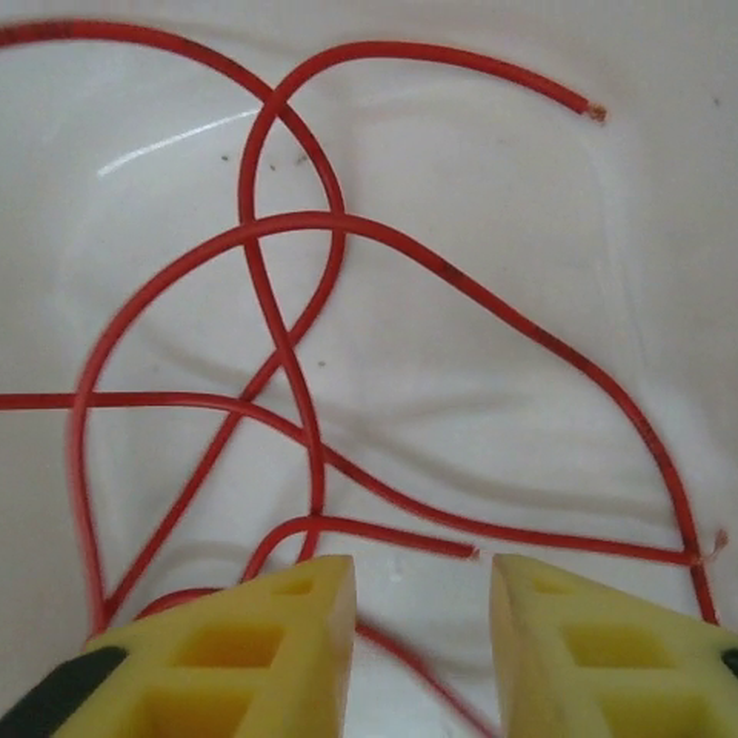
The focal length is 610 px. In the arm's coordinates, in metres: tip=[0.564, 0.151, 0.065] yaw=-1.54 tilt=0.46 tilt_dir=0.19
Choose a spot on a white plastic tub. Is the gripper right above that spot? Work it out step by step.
White plastic tub: pixel (714, 242)
Spot straight below the gripper: (436, 519)
Error right in the image: about 0.052 m
Error up in the image: about 0.057 m
Image right, in the arm's axes = (cos(yaw), sin(yaw)) = (cos(-1.54), sin(-1.54)) = (0.031, -1.000)
Image up, in the arm's axes = (-sin(yaw), cos(yaw)) = (1.000, 0.031)
Move = error right * image right + error up * image up = 0.052 * (0.031, -1.000) + 0.057 * (1.000, 0.031) = (0.059, -0.050) m
Goal = tip + move = (0.564, 0.151) + (0.059, -0.050) = (0.623, 0.101) m
Length of the move = sqrt(0.059^2 + (-0.050)^2) = 0.077 m
Lined up (within 0.02 m)? 0.077 >= 0.02, so no
